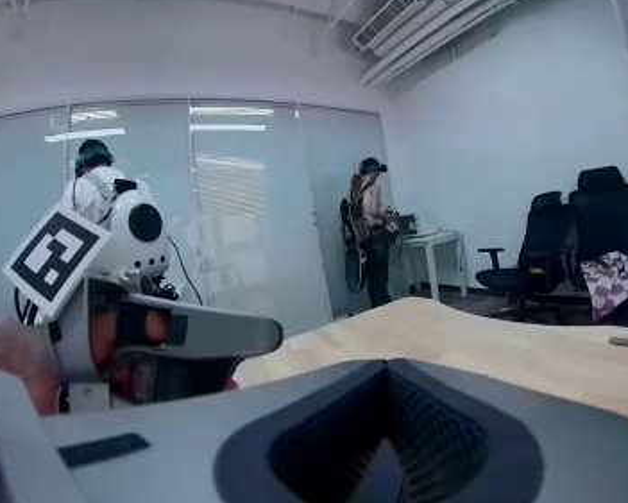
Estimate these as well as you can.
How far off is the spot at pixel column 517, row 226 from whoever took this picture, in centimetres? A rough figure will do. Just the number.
195

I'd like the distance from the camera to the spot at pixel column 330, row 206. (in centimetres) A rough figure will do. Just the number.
297

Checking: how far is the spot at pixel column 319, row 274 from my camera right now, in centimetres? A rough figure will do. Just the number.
294

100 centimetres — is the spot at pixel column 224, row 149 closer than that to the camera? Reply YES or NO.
NO

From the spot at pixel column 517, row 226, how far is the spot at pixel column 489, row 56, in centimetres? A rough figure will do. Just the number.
171

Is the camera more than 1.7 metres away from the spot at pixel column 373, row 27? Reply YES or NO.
YES

